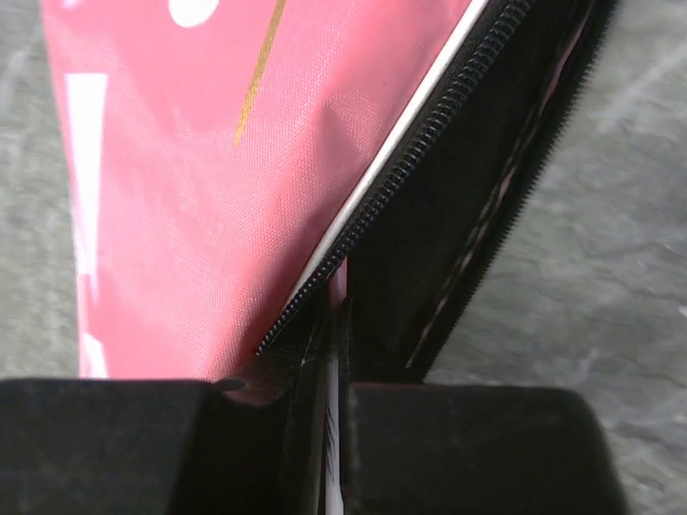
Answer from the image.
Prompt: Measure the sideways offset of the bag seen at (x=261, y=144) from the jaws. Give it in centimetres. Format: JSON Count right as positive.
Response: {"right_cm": -2.1}

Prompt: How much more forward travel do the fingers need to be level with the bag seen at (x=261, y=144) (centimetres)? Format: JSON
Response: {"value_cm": 2.0}

